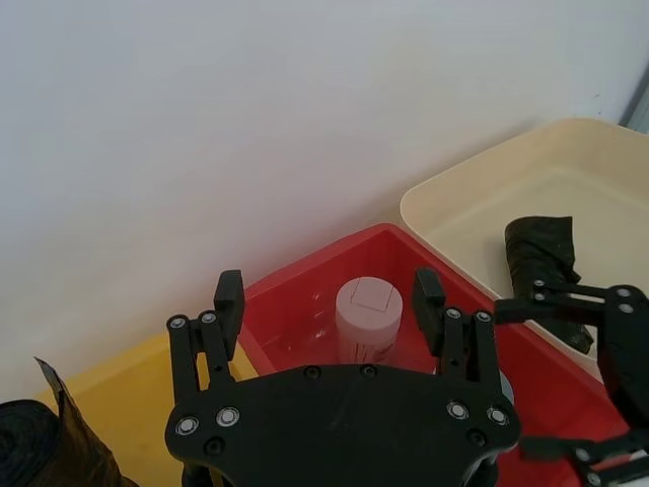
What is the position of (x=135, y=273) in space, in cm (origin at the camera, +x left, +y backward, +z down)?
(14.9, -31.3, 2.0)

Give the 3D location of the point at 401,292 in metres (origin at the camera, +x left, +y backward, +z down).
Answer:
(-0.075, -0.398, 0.044)

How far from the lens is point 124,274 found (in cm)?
30.7

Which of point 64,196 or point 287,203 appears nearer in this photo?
point 64,196

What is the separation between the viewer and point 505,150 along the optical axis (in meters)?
0.482

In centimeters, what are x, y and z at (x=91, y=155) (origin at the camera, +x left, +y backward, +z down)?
(14.6, -24.9, -5.8)

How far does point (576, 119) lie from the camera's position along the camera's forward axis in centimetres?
52.0

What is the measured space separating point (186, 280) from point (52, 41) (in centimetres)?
19.6

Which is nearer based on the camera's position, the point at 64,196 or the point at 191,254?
the point at 64,196

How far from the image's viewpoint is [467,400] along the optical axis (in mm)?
101

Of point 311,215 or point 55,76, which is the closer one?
point 55,76

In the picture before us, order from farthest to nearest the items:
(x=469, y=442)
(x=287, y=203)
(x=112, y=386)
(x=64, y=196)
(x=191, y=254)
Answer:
(x=287, y=203)
(x=191, y=254)
(x=112, y=386)
(x=64, y=196)
(x=469, y=442)

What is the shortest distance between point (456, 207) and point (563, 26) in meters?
0.246

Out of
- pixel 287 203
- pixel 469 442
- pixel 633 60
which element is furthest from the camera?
pixel 633 60

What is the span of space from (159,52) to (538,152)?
0.483 metres

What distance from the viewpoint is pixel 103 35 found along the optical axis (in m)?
0.220

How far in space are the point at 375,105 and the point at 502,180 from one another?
0.780 ft

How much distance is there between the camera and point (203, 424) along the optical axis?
0.097m

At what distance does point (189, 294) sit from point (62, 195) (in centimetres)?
13.7

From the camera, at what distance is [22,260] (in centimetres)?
25.8

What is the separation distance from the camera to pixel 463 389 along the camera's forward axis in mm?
105

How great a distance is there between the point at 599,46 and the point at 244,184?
0.534m

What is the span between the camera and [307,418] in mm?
97
